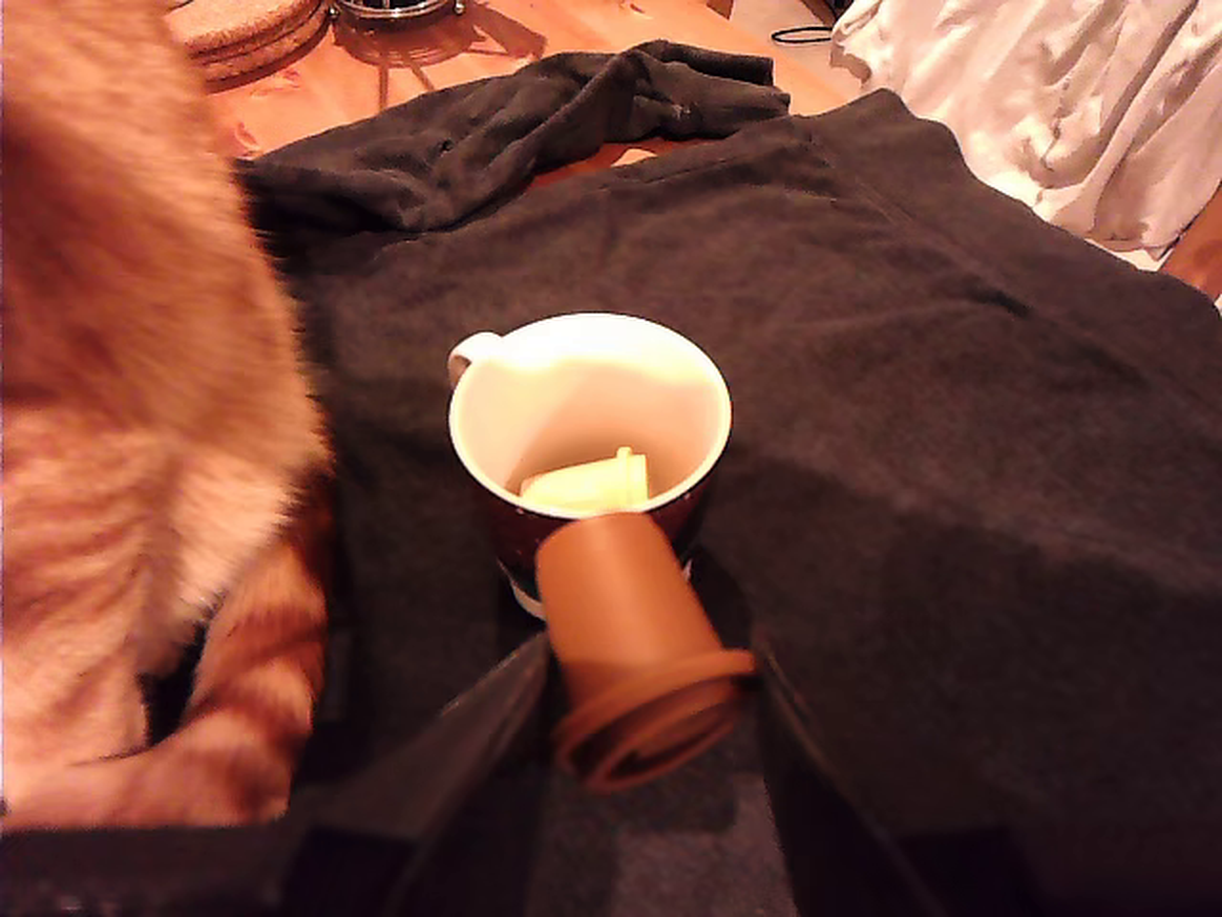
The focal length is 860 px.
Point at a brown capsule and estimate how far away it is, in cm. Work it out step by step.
Position in the image: (627, 621)
Opposite edges: (634, 512), (663, 773)
Apparent size = √((663 − 634)² + (773 − 512)²) = 263 px
True size ≈ 3.9 cm
Distance = focal length × true size ÷ apparent size = 860 × 3.9 ÷ 263 = 12.8 cm
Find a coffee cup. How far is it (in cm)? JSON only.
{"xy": [590, 409], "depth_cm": 29.3}
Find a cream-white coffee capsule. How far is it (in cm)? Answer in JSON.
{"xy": [590, 482], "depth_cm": 27.1}
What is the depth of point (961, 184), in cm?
44.5
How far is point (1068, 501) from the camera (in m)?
0.322
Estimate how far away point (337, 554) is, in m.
0.307
